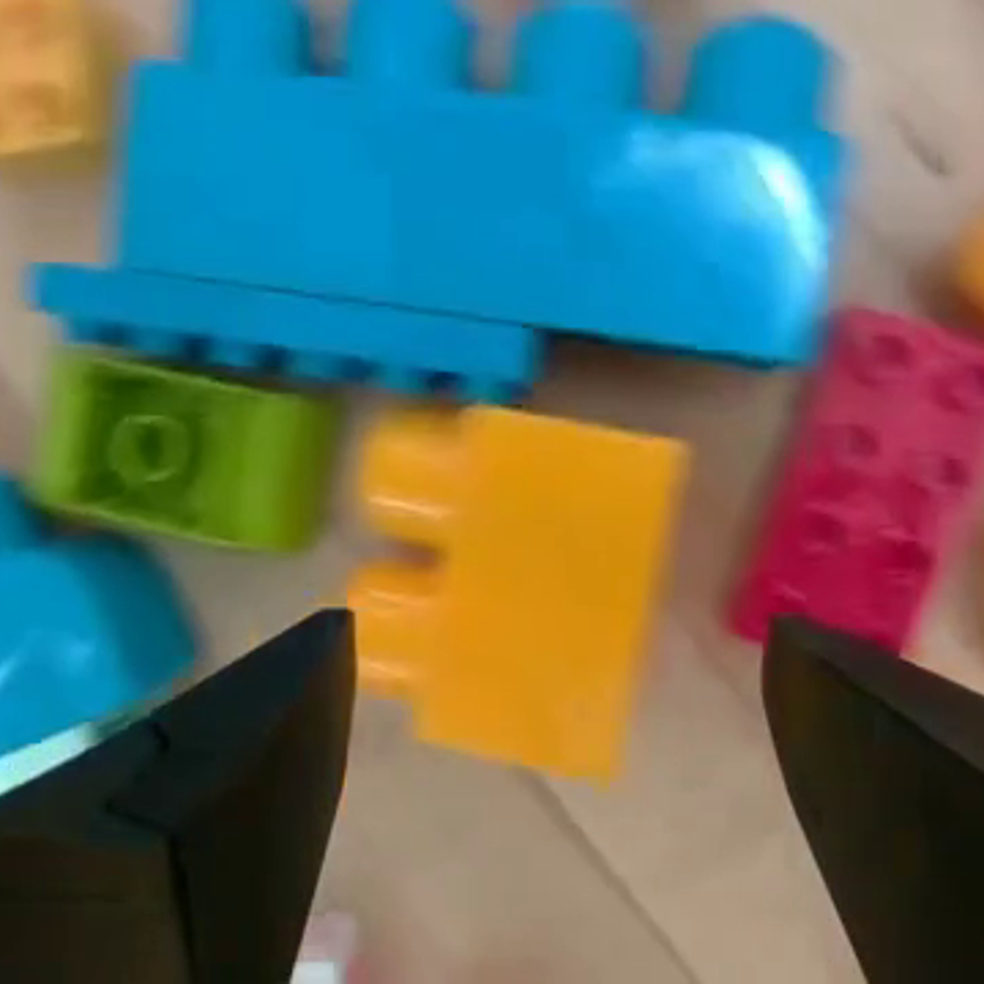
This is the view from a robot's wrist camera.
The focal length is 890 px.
Measured from the gripper's fingertips, the closer of the long blue block seen at 455,192 and the yellow block seen at 520,575 is the yellow block.
Decreasing the gripper's distance from the small green block seen at 179,452 requires a lateral move to the left.
As seen in the photo, from the red block seen at 876,463 the gripper is off to the left.
